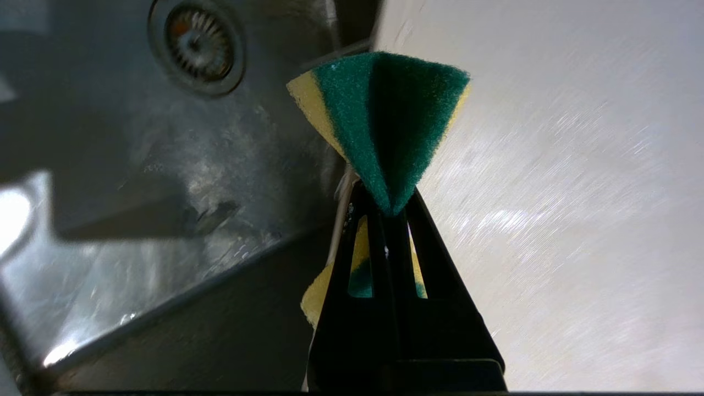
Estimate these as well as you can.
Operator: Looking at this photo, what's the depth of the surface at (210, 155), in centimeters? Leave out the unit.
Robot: 42.5
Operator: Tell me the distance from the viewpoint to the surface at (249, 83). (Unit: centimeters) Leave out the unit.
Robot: 45.5
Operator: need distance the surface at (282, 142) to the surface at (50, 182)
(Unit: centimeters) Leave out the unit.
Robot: 26.1
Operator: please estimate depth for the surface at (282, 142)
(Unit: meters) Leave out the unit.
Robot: 0.499
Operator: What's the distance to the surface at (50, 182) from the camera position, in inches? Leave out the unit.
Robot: 12.2
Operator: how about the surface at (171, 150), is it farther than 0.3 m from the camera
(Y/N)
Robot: Y
